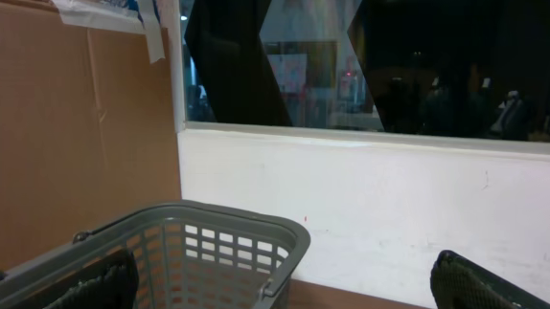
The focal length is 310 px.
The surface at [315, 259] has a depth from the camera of 741 mm.
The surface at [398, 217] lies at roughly 653 mm from the camera.
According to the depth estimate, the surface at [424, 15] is 594 mm from the camera.
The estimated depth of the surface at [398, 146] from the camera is 628 mm.
